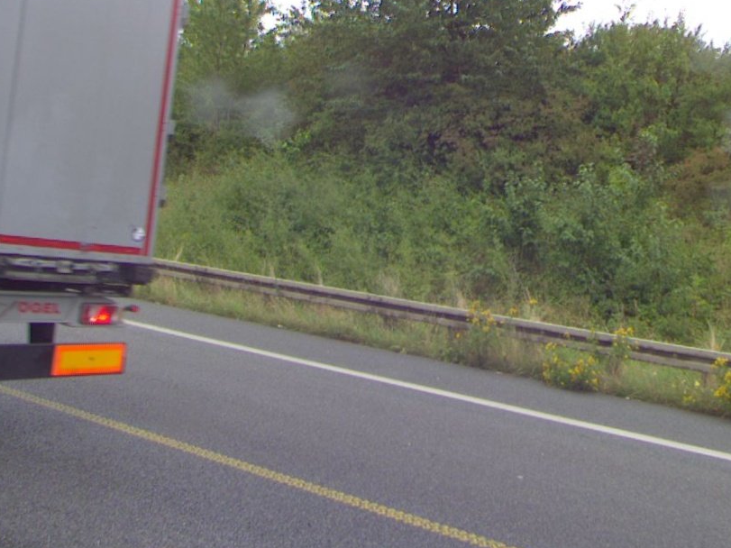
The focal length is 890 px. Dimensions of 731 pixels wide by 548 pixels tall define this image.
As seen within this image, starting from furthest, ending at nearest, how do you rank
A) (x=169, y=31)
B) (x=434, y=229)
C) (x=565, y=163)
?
(x=565, y=163) → (x=434, y=229) → (x=169, y=31)

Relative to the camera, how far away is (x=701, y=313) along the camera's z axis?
1578 centimetres

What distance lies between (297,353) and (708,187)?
38.2 ft

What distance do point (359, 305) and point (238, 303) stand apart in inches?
94.9

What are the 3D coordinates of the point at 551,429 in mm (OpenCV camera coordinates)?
(1821, 1460, 8638)

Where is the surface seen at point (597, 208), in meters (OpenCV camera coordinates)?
(4.51, -1.23, 17.06)

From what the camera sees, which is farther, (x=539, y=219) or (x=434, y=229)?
(x=434, y=229)

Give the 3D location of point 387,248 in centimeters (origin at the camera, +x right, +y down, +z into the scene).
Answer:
(49, -55, 1926)

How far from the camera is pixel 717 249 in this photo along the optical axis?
1693cm

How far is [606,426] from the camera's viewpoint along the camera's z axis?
9.18 metres

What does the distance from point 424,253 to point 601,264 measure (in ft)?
12.9

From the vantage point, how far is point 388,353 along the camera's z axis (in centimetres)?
1336

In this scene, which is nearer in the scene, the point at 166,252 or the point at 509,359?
the point at 166,252

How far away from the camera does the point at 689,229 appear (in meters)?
18.2

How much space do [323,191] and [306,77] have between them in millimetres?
5837

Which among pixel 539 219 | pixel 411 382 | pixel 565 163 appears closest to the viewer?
pixel 411 382

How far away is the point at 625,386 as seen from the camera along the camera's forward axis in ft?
39.6

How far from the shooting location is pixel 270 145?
2483 cm

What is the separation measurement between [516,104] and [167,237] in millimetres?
16579

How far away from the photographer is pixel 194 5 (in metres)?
5.82

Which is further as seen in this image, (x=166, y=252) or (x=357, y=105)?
(x=357, y=105)

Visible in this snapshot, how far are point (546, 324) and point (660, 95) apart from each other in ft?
24.0

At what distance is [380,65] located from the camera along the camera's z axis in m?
25.1
